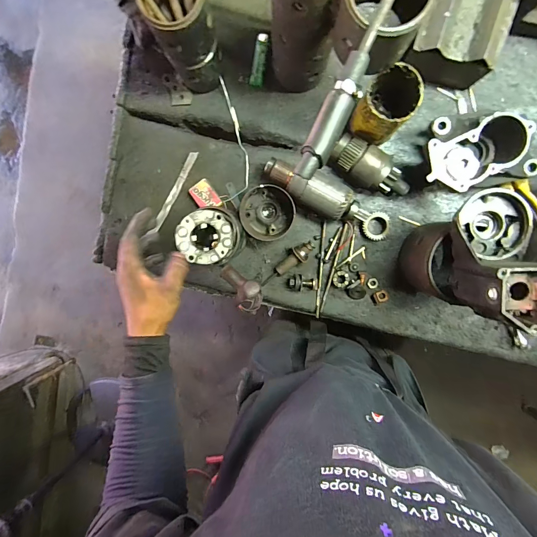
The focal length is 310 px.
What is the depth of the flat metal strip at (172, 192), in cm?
56.1
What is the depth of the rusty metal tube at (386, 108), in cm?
46.5
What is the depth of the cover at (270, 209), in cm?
54.0
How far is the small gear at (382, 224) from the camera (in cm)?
54.3
